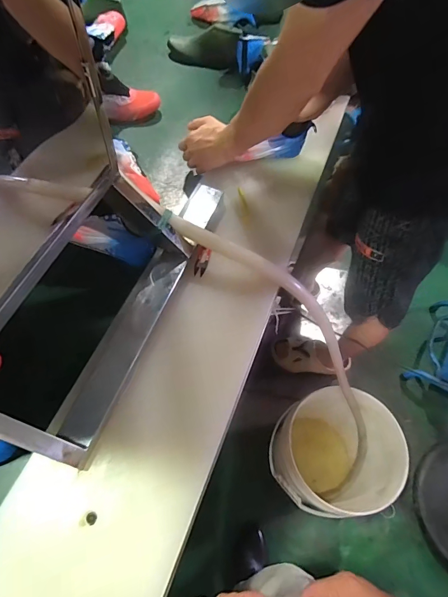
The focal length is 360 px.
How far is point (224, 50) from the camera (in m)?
1.002
